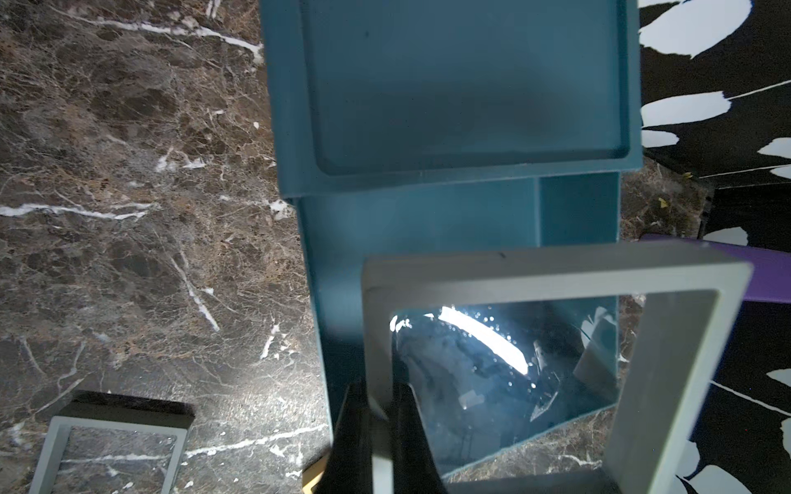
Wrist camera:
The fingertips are 9.6 inches off the work surface.
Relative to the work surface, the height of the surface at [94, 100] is 0.0 inches.
